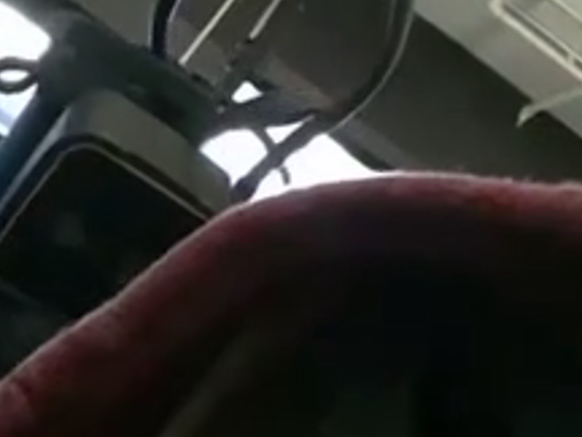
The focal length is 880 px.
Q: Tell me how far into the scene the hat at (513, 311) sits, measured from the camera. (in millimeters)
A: 81 mm.
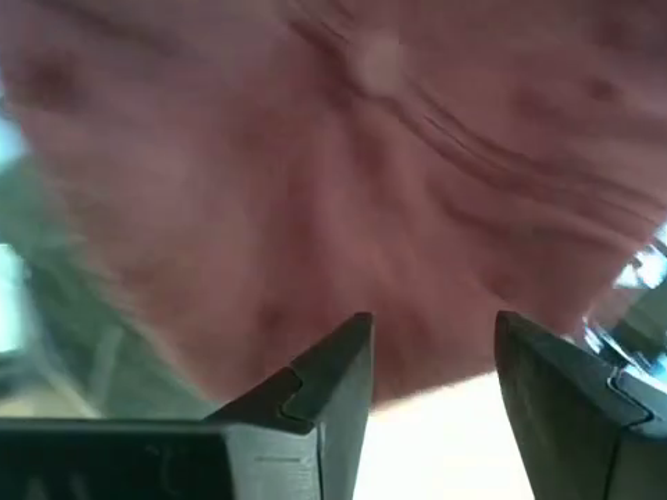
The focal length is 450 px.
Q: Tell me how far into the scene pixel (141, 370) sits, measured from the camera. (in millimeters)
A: 223 mm.
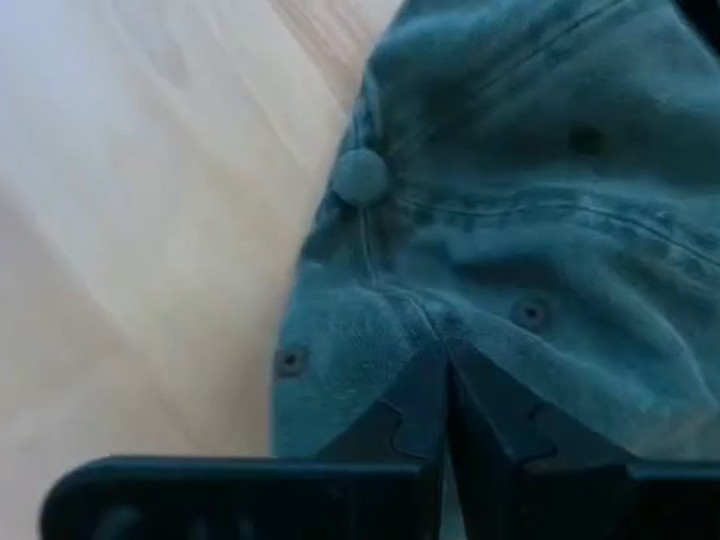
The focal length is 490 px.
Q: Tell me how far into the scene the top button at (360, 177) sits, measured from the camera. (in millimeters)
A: 140 mm.
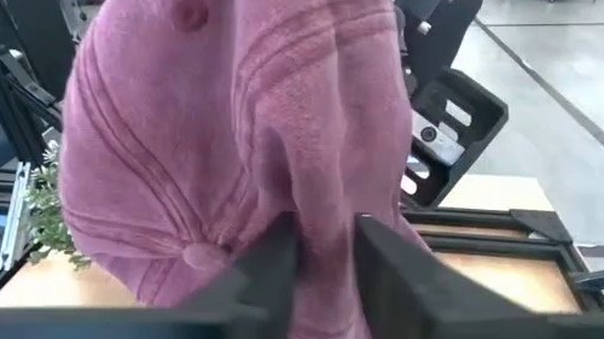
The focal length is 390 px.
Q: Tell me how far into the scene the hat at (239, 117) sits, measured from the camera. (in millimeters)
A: 104 mm.
